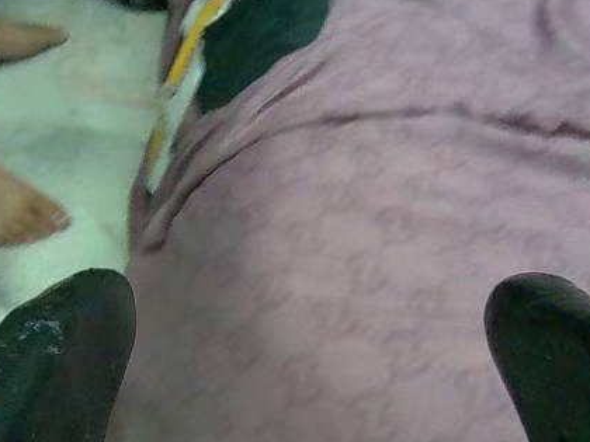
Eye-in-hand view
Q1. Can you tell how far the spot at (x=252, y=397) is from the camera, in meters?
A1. 0.181 m.

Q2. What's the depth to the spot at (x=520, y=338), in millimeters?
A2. 90 mm.

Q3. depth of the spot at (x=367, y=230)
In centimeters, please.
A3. 20.7 cm.

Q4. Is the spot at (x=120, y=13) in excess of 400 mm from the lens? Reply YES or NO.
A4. YES.

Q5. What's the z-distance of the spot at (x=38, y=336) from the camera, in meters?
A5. 0.067 m.

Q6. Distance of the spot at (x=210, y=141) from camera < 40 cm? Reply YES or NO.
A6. YES.

